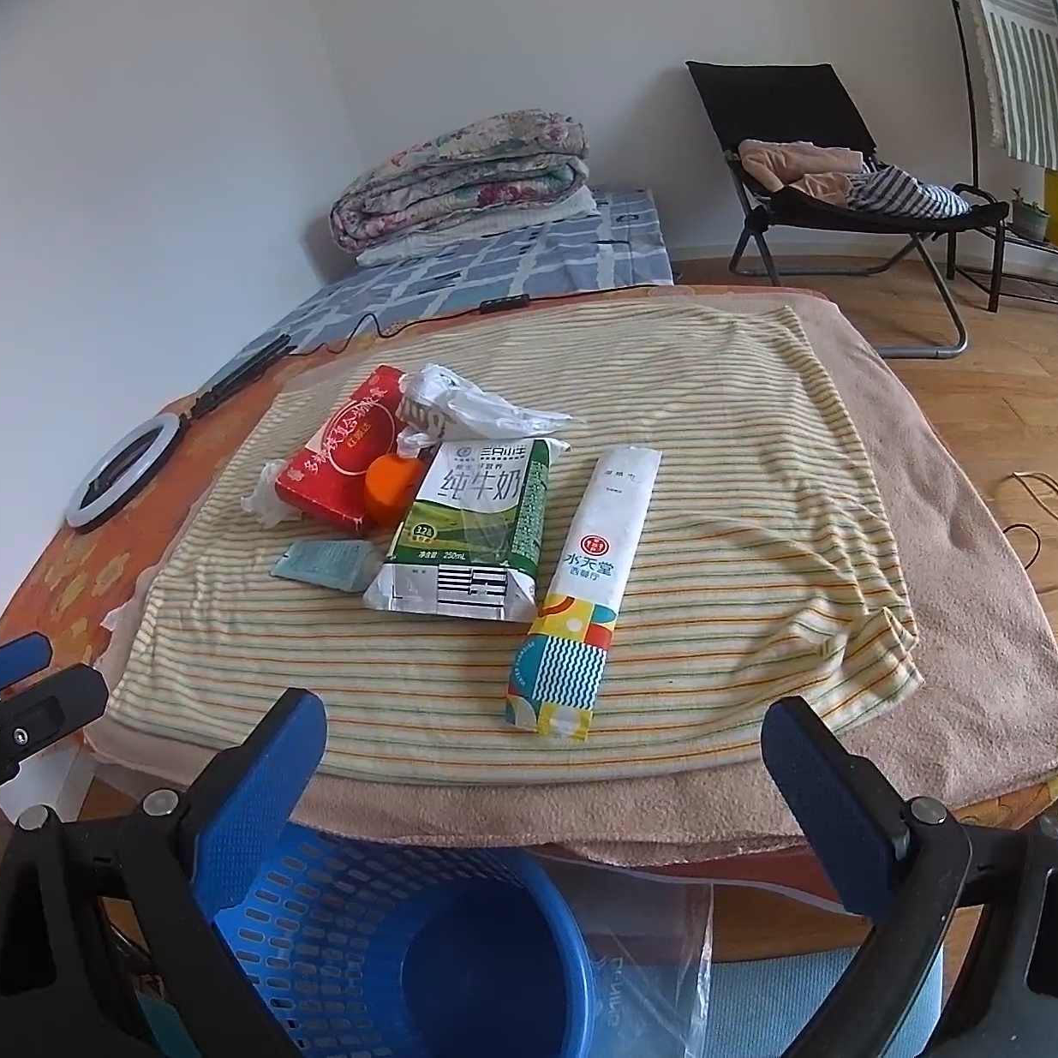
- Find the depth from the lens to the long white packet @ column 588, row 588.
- 10.0 inches
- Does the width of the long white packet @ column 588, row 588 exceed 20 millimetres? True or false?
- true
